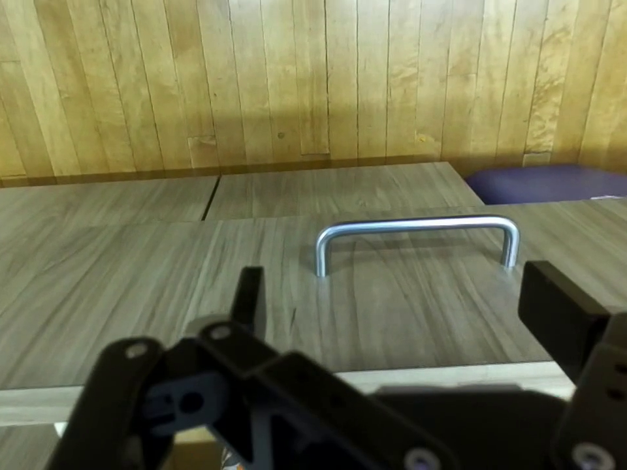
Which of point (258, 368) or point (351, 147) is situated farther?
point (351, 147)

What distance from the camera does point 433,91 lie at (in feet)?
3.083

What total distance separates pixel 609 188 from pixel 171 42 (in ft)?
2.691

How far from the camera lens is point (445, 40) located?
897 millimetres

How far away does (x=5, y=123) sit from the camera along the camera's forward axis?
93.4 centimetres

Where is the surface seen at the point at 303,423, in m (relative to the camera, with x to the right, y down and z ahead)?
(-0.002, 0.032, 0.082)

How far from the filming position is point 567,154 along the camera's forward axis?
1.012m

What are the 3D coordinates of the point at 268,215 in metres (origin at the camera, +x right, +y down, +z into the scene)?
(-0.071, -0.030, 0.738)

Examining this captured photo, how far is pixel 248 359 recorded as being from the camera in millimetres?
102

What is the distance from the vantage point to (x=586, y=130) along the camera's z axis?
990mm

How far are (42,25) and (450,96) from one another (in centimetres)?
77.9

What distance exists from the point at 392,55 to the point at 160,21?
0.434 metres

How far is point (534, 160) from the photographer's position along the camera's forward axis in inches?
39.95

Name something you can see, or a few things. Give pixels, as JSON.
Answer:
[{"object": "metal handle", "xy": [417, 226]}]

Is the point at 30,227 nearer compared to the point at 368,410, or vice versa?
the point at 368,410

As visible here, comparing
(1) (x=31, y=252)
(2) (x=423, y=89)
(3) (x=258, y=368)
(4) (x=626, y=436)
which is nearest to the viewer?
(4) (x=626, y=436)

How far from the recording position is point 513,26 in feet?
2.924

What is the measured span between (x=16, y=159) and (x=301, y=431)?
109.0cm
